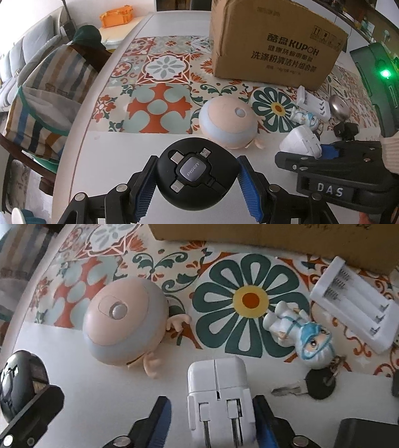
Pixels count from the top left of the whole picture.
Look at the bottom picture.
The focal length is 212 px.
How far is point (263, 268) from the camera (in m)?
0.16
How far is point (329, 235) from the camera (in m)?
0.12
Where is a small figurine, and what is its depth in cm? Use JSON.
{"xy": [300, 334], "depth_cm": 11.8}
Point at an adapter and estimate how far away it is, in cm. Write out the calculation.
Pixel: (219, 403)
Edge pixels: (187, 409), (251, 400)
Size in pixels = sqrt((251 - 187)^2 + (409 - 400)^2) = 65 px
True size ≈ 2.9 cm
Distance from the camera = focal length * true size / size in pixels = 212 * 2.9 / 65 = 9.5 cm
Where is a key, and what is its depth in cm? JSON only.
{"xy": [307, 389], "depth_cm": 12.6}
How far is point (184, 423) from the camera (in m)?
0.13
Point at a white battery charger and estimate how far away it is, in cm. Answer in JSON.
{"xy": [356, 307], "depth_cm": 13.1}
